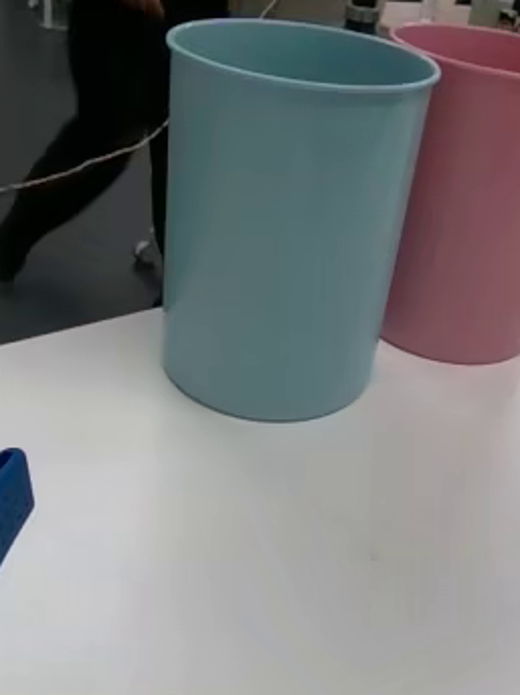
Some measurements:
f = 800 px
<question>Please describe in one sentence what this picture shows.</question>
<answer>Two open cylindrical containers, one light blue and one pink, stand on a white surface, with part of a blue object at the left edge and a person in dark clothing in the background.</answer>
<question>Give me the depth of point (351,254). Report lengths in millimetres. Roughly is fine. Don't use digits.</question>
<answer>four hundred sixty-one millimetres</answer>
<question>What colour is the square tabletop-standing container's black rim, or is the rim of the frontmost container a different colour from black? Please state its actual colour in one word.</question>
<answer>Blue</answer>
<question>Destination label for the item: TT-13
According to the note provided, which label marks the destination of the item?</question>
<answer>The label is TT-13.</answer>
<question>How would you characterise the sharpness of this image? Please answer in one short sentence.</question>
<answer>The image is somewhat soft and lacks fine detail.</answer>
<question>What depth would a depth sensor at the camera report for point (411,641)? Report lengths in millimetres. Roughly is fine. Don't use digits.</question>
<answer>three hundred ninety millimetres</answer>
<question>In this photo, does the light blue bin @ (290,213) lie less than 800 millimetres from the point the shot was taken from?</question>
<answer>yep</answer>
